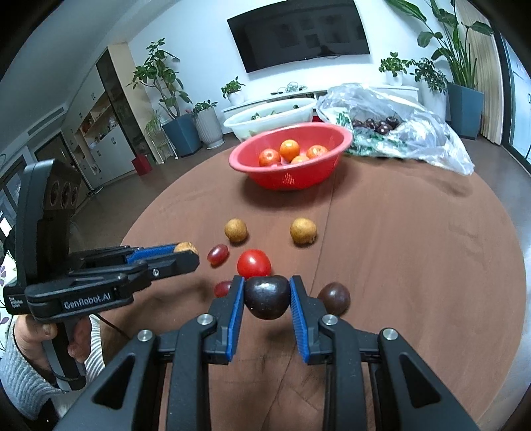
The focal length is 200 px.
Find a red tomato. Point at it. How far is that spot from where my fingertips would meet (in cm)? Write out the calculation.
Where the fingertips would meet: at (268, 285), depth ~ 12.9 cm
Red tomato: at (253, 262), depth ~ 17.9 cm
Forward = object depth - fingertip depth = 17.9 - 12.9 = 5.0 cm
Right of the fingertips ~ -1.3 cm
Down from the fingertips ~ -0.7 cm
Distance = sqrt(forward**2 + right**2 + down**2) = sqrt(5.0**2 + (-1.3)**2 + (-0.7)**2) = 5.2 cm
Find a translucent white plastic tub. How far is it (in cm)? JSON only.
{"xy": [244, 127], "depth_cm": 38.2}
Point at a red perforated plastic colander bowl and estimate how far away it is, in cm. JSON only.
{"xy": [301, 175], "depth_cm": 24.9}
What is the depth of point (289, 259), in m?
0.204
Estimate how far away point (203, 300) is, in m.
0.193
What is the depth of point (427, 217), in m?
0.183
